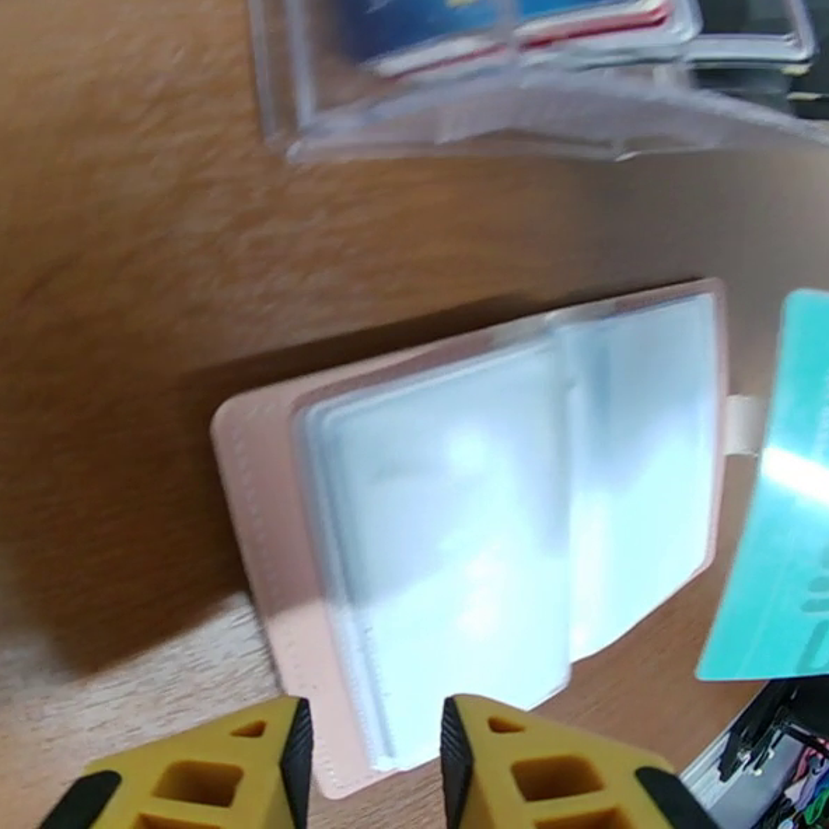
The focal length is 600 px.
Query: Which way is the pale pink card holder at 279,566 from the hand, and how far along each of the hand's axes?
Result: 2.3 cm left; 1.0 cm up; 2.6 cm forward
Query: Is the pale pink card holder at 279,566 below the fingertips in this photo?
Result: no
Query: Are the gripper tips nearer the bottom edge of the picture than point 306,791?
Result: no
